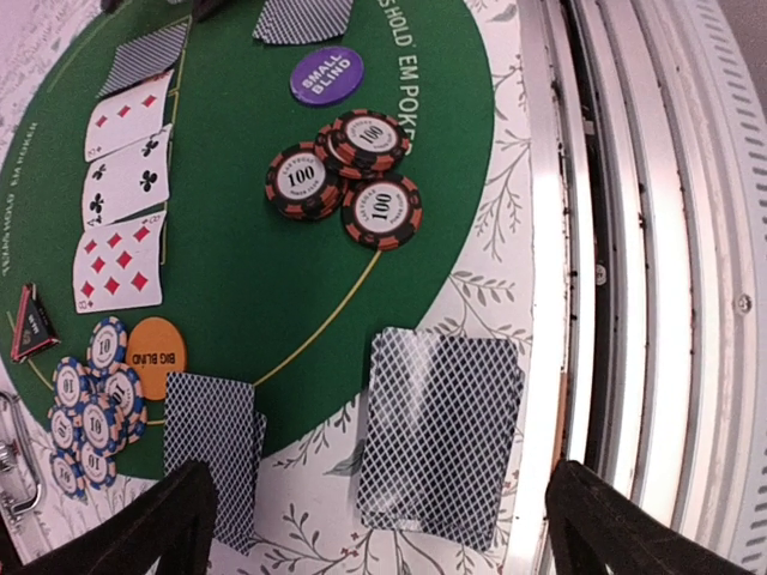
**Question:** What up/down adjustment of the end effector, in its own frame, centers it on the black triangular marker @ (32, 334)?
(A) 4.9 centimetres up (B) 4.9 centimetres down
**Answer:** (B) 4.9 centimetres down

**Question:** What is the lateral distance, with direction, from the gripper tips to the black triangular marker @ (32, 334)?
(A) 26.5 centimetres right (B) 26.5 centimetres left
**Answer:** (B) 26.5 centimetres left

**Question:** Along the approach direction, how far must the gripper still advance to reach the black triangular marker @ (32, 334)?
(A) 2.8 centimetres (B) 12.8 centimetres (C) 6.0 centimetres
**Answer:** (B) 12.8 centimetres

